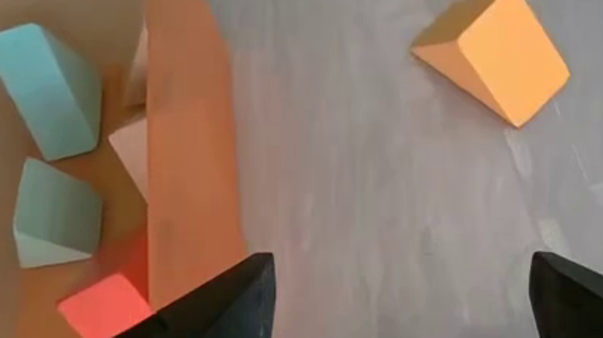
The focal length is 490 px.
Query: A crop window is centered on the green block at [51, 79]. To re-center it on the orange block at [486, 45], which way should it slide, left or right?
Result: right
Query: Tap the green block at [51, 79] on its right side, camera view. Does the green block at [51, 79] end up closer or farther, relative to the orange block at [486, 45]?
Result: farther
